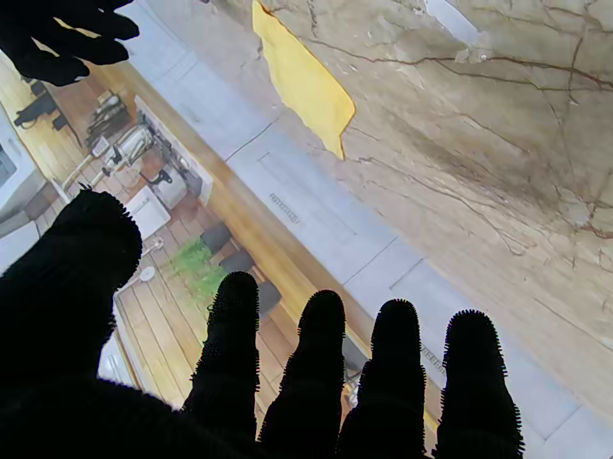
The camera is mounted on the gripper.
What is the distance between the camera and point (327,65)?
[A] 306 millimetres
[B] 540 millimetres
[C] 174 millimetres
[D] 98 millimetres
[A] 306 millimetres
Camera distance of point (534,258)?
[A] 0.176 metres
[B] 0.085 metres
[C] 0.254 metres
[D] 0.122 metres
[C] 0.254 metres
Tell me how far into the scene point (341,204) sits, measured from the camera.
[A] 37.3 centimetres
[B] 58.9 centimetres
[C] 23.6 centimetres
[B] 58.9 centimetres
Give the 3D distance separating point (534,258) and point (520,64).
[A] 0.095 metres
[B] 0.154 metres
[B] 0.154 metres
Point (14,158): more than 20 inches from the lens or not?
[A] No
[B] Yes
[B] Yes
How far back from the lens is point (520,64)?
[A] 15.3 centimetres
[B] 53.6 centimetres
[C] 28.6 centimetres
[A] 15.3 centimetres
